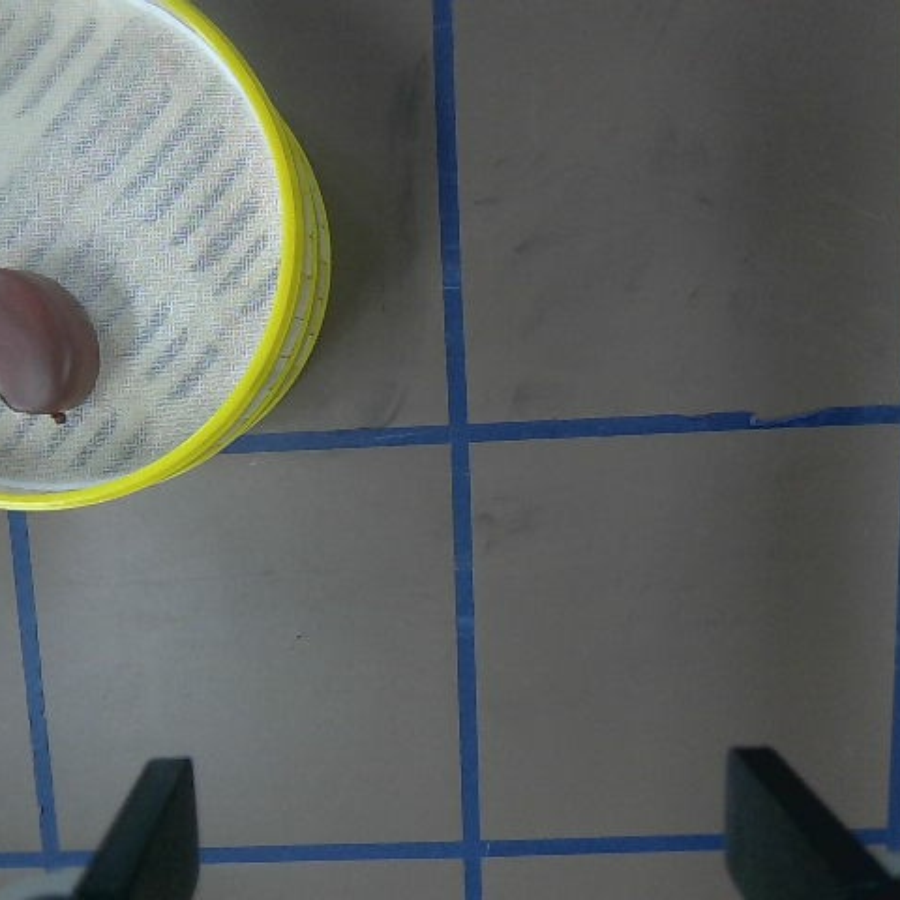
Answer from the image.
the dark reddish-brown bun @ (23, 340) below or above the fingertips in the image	above
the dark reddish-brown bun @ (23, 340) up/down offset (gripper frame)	85 mm up
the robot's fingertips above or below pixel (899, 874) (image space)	above
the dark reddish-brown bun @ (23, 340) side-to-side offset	158 mm left
